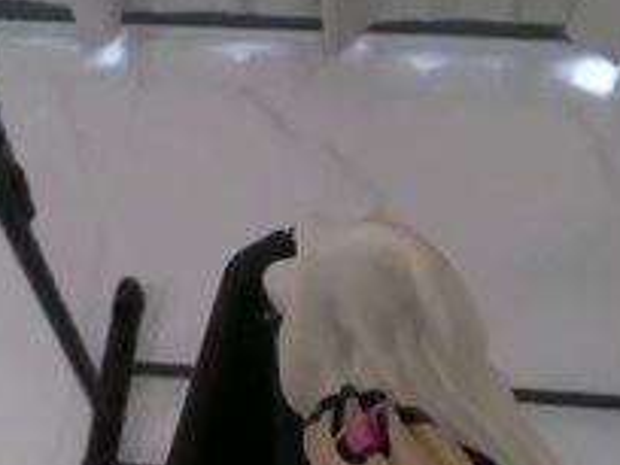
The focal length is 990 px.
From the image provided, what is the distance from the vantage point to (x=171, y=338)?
1322 millimetres

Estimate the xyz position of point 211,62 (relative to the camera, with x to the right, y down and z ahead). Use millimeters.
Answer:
(-163, -271, 1591)

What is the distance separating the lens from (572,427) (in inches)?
49.39

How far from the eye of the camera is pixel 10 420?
1.260m

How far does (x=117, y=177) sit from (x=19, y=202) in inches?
25.27

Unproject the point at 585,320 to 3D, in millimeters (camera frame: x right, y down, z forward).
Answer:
(362, 121, 1345)

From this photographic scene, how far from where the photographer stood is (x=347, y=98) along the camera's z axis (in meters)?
1.549

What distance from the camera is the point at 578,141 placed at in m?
1.506

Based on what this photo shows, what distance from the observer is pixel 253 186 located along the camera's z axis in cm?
146.3

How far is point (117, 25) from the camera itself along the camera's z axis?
1597 mm

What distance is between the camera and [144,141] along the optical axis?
1509mm

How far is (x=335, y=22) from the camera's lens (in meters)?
1.542

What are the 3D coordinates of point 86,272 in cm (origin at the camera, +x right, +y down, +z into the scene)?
(-32.3, 5.8, 138.5)

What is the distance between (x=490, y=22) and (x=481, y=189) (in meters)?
0.298
